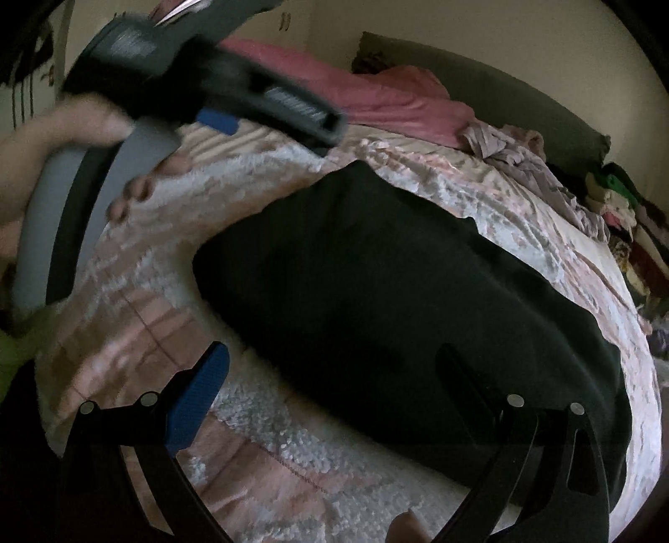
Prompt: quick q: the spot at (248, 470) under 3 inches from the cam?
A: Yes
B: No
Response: B

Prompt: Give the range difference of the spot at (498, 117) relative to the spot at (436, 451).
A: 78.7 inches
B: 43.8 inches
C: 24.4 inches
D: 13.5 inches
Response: B

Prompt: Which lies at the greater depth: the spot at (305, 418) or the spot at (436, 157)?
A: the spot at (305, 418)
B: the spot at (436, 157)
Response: B

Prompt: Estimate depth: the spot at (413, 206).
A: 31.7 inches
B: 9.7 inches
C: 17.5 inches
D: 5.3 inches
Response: B

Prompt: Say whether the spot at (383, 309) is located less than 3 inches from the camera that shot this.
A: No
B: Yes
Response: A

